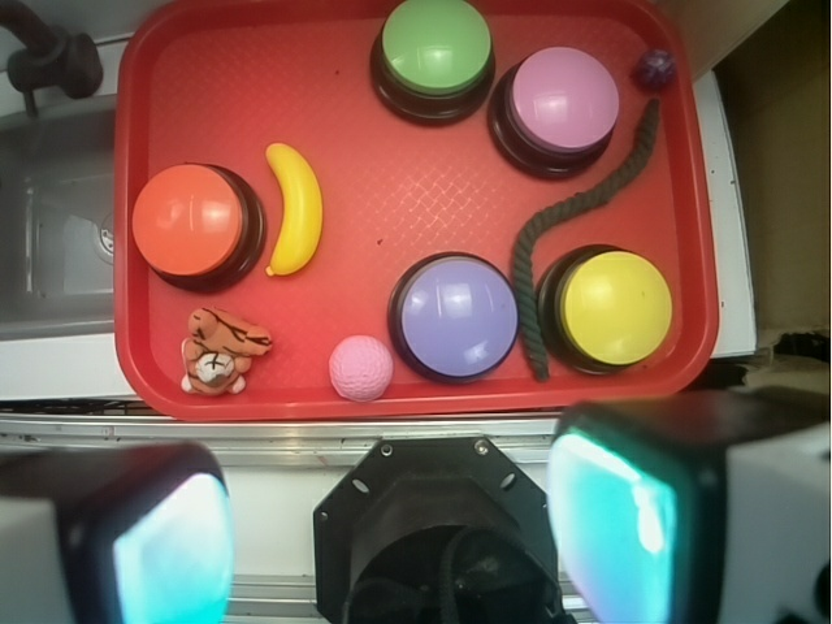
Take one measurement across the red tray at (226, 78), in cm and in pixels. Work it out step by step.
True size ≈ 42.0 cm
Edges: (116, 210), (707, 210)
Size in pixels = 707 − 116 = 591 px
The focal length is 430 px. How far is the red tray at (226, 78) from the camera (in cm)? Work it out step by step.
Distance = focal length × true size / size in pixels = 430 × 42.0 / 591 = 30.6 cm
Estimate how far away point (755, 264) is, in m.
0.312
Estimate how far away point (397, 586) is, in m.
0.193
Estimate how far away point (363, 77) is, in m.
0.309
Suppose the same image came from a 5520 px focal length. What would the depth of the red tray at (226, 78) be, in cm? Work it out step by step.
Distance = focal length × true size / size in pixels = 5520 × 42.0 / 591 = 392.3 cm
